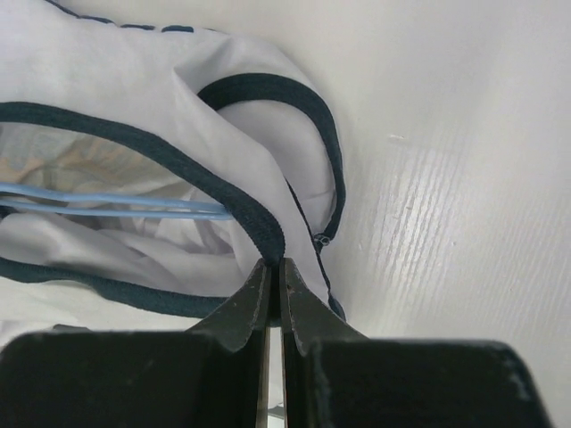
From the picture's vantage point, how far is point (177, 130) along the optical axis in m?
0.191

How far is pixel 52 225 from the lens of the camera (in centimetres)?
20.3

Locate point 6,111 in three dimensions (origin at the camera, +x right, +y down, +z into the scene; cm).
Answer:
(-17.1, -6.5, 21.2)

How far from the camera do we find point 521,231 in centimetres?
22.6

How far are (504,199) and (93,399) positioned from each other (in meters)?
0.252

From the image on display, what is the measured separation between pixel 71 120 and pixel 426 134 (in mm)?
220

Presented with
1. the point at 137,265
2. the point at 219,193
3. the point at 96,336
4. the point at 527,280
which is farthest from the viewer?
the point at 527,280

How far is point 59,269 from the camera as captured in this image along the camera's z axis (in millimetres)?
196

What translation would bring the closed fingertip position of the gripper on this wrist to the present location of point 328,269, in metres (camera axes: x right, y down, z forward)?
(0.034, 0.017, 0.097)

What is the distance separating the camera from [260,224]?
0.161 m

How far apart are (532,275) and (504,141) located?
90 millimetres

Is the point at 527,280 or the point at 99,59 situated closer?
the point at 99,59

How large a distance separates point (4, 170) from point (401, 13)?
0.902 feet

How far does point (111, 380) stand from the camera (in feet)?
0.102

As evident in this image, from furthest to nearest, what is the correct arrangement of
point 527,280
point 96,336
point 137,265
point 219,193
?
point 527,280
point 137,265
point 219,193
point 96,336

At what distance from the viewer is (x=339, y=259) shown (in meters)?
0.244

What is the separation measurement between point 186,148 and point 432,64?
0.160m

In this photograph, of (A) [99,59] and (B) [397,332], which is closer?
(A) [99,59]

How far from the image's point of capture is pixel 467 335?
24.0 cm

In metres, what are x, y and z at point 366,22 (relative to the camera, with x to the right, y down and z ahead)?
(0.051, -0.123, 0.220)

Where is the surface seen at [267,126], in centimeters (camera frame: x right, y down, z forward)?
(-1.2, -5.7, 22.1)

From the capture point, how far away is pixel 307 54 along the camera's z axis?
0.745 ft

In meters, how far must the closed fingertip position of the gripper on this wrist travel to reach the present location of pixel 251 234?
0.022

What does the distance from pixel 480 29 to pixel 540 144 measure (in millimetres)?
80

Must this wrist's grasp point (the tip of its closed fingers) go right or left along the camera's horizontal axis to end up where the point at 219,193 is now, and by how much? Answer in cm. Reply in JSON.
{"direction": "left", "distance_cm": 2.9}

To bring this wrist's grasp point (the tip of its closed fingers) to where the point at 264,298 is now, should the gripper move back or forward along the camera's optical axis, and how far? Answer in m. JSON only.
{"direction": "back", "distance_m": 0.051}

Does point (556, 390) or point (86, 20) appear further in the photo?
point (556, 390)
